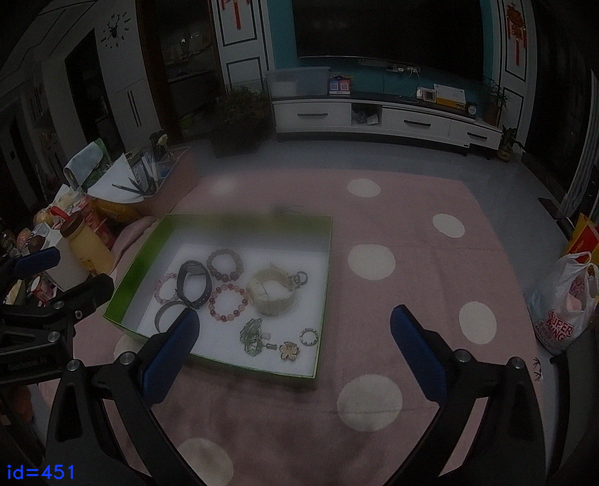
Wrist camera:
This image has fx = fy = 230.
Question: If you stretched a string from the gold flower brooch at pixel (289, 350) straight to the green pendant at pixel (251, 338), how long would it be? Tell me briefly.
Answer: ~4.9 cm

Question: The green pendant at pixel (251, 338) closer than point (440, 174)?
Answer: yes

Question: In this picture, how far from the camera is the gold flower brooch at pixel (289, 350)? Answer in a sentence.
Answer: The gold flower brooch at pixel (289, 350) sits about 23.9 cm away.

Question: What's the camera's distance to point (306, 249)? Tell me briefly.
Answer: Depth: 35.2 cm.

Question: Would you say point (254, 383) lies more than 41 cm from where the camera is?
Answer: no

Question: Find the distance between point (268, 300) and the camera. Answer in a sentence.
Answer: I'd estimate 26.3 cm.

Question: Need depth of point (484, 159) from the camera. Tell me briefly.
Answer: 153.7 cm, roughly.

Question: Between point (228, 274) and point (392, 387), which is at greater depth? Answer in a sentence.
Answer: Point (228, 274) is more distant.

